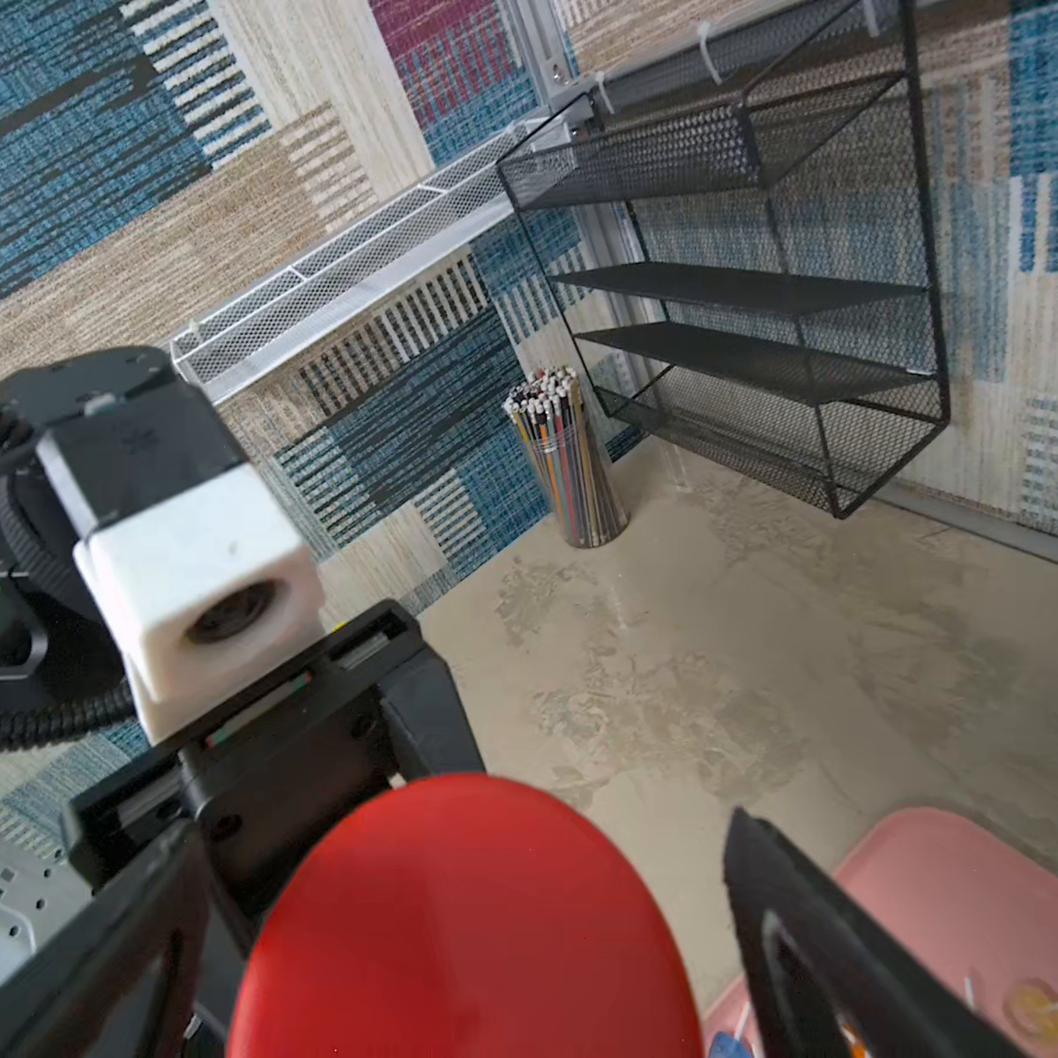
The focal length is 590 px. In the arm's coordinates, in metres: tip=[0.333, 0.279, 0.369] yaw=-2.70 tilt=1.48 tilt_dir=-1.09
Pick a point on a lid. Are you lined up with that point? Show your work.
Lid: at (457, 926)
Going straight down, the gripper lands at: (473, 862)
Offset right in the picture ~ -0.001 m
Offset up in the picture ~ -0.012 m
Picture right, in the arm's axes = (cos(yaw), sin(yaw)) = (cos(-2.70), sin(-2.70)) = (-0.904, -0.427)
Picture up, in the arm's axes = (-sin(yaw), cos(yaw)) = (0.427, -0.904)
Move = offset right * picture right + offset up * picture up = -0.001 * (-0.904, -0.427) + (-0.012) * (0.427, -0.904) = (-0.004, 0.011) m
New position = tip + move = (0.333, 0.279) + (-0.004, 0.011) = (0.329, 0.290) m
Distance to move = sqrt((-0.004)**2 + 0.011**2) = 0.012 m
Lined up (within 0.02 m)? 0.012 < 0.02, so yes
